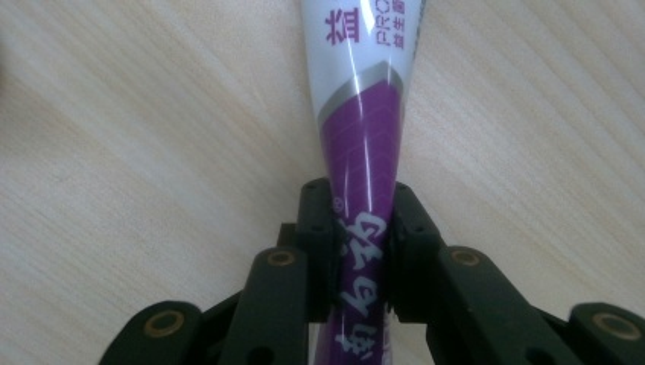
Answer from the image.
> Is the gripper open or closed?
The gripper is closed around an object.
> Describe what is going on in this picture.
A black two-fingered gripper is holding a purple and white tube with a silver-grey band between the two colours. The tube has Chinese characters printed on it. Behind it is a light surface with a wood-grain pattern.
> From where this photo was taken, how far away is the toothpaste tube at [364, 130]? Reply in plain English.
From the viewpoint of this photo, the toothpaste tube at [364, 130] is 78 mm away.
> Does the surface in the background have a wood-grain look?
Yes, a light wood grain.
